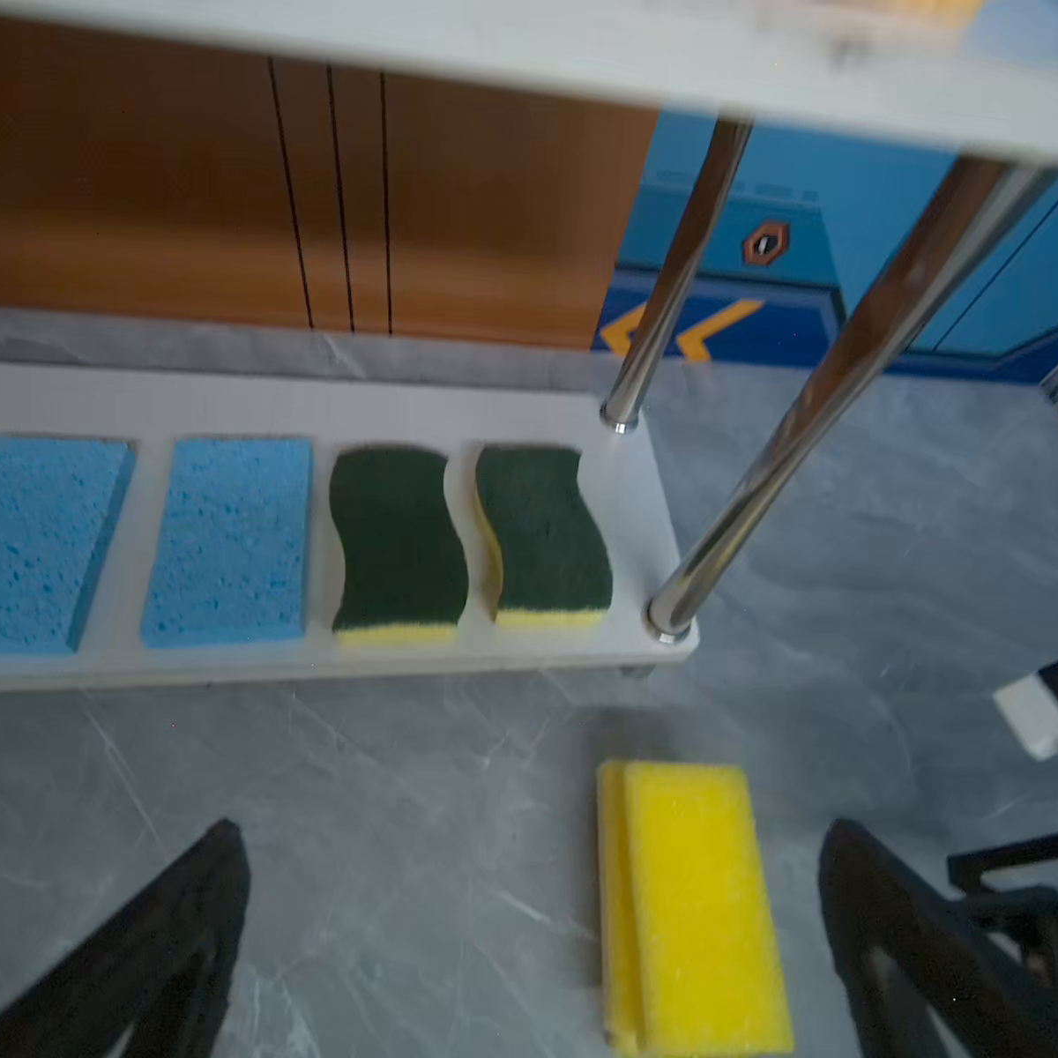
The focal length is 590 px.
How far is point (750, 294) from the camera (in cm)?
58.6
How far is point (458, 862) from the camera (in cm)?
33.7
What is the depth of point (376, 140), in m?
0.443
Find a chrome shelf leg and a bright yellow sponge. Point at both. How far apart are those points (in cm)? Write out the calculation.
Chrome shelf leg: at (984, 196), depth ≈ 15.3 cm
Bright yellow sponge: at (696, 989), depth ≈ 27.0 cm
Gap across the image ≈ 28.2 cm
Depth gap = 27.0 − 15.3 = 11.7 cm
Total distance = √(gap across the image² + depth gap²) = √(28.2² + 11.7²) = 30.5 cm
